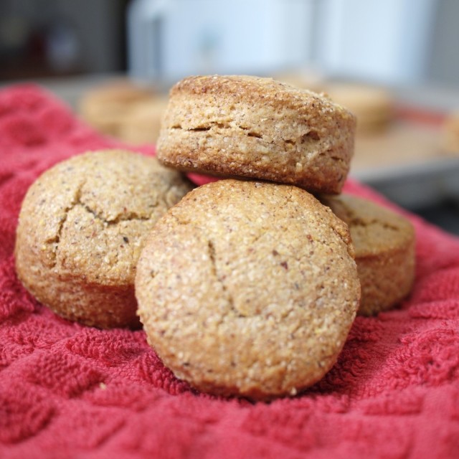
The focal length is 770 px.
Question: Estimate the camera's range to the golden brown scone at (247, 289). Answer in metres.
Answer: around 0.218 metres

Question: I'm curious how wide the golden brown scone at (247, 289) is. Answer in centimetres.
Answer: around 6.3 centimetres

